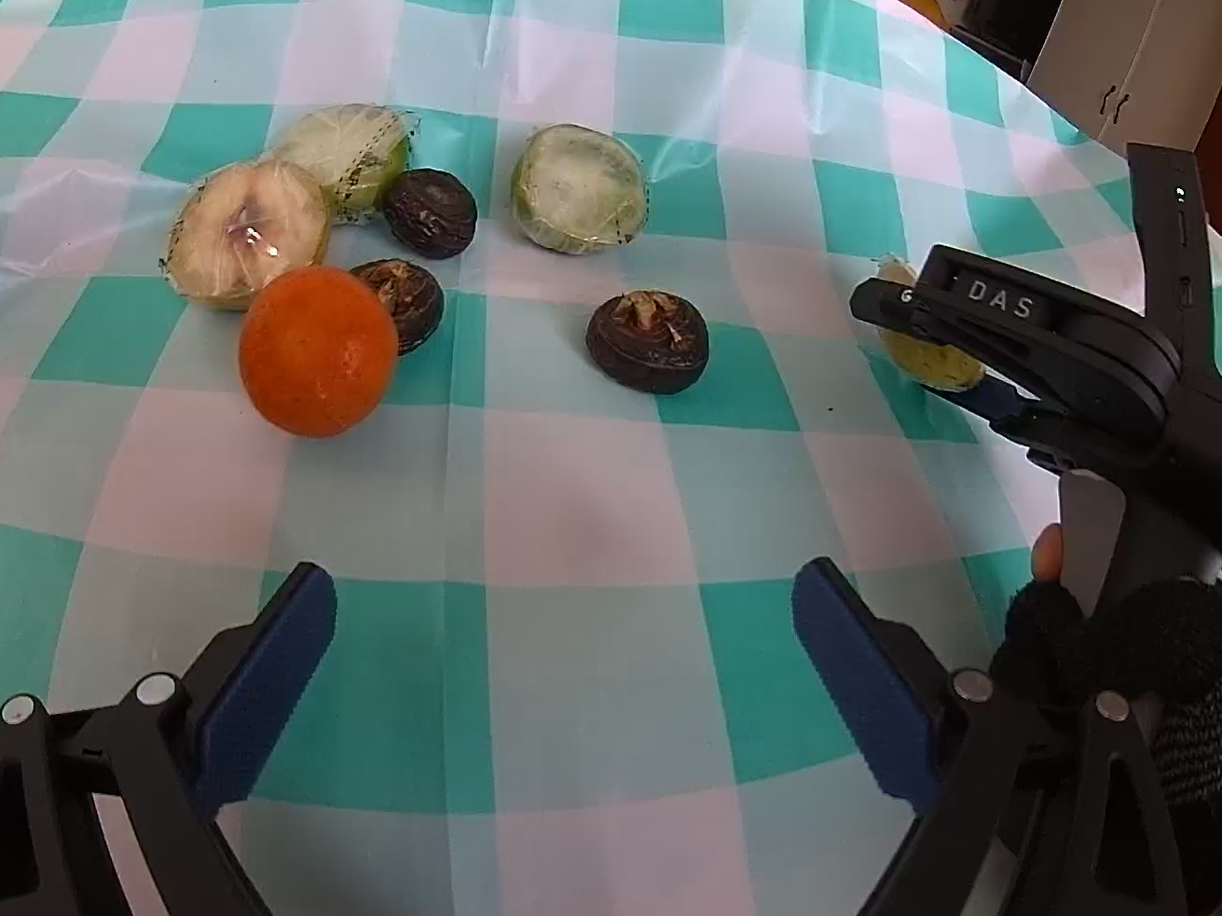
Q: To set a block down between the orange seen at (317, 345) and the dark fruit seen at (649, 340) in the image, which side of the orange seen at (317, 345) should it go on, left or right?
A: right
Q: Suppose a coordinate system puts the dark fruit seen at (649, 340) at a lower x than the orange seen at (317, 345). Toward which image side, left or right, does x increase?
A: left
